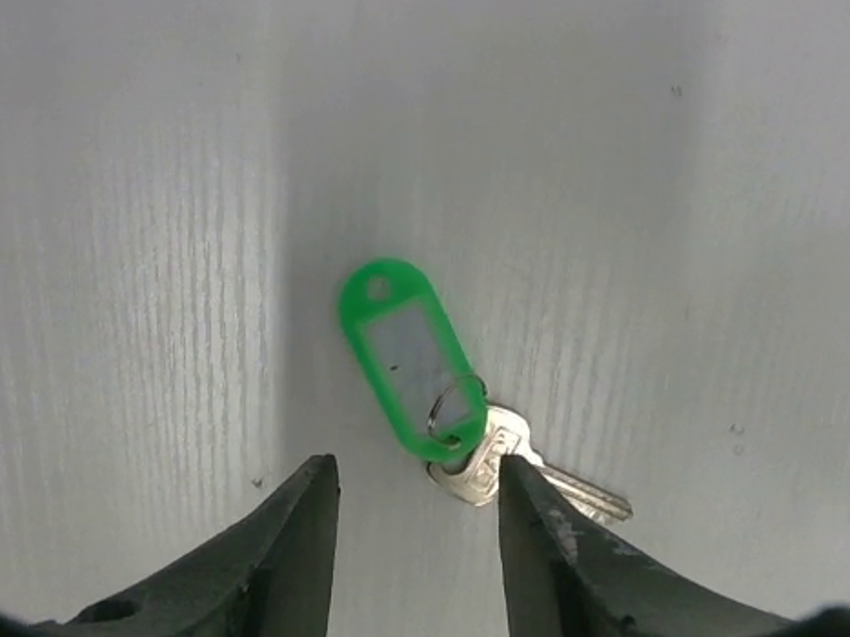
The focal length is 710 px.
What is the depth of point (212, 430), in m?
0.161
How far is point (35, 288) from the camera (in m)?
0.150
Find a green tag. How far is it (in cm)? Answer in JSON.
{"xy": [428, 390], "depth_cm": 16.3}
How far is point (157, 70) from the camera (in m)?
0.142
